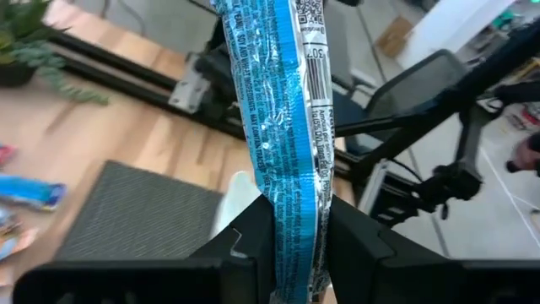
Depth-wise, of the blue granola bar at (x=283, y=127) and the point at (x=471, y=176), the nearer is the blue granola bar at (x=283, y=127).
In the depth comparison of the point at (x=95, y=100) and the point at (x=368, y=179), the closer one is the point at (x=95, y=100).
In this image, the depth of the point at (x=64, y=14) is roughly 52 centimetres.
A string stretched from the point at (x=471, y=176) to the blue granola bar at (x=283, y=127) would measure 72 centimetres.
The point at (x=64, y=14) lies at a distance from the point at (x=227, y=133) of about 39 centimetres.
